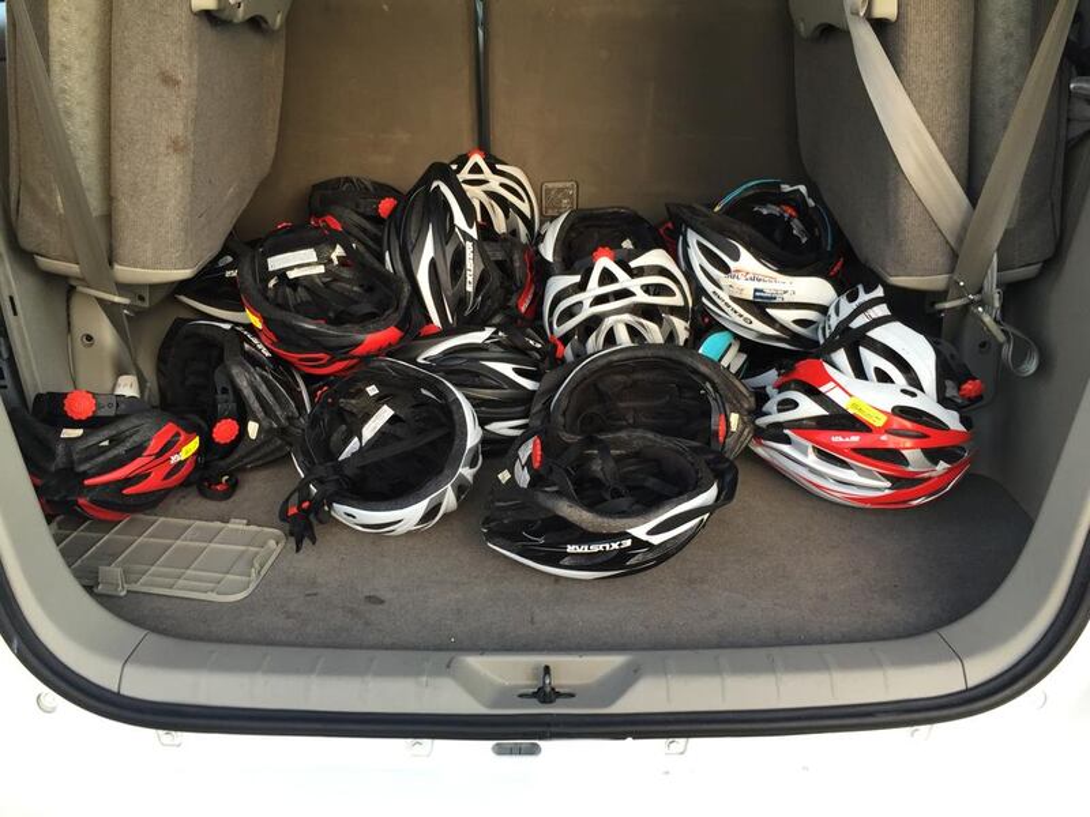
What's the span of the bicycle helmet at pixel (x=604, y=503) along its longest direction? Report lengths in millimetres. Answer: Roughly 287 millimetres
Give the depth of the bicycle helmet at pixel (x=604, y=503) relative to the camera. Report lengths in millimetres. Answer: Roughly 1310 millimetres
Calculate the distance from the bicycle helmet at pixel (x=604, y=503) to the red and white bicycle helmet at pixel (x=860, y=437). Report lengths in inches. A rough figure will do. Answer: Roughly 12 inches
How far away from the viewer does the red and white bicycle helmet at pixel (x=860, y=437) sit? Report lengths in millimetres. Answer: Roughly 1321 millimetres
